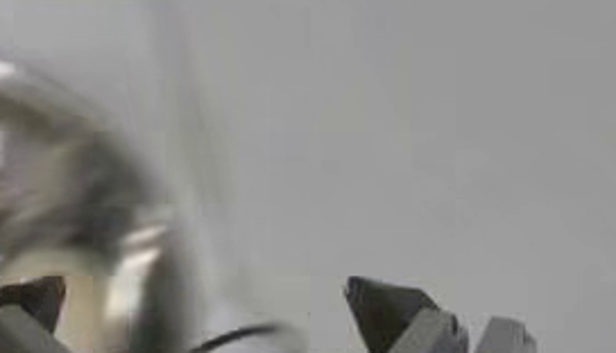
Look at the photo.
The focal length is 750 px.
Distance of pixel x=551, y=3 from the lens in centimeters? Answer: Approximately 45.0 cm.
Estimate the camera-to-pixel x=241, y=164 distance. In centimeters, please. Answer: Approximately 74.8 cm.
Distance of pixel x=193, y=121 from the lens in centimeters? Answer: Approximately 76.8 cm.
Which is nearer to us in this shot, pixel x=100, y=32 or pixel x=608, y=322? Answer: Pixel x=608, y=322.
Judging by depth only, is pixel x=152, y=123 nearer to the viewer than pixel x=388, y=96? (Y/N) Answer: N.
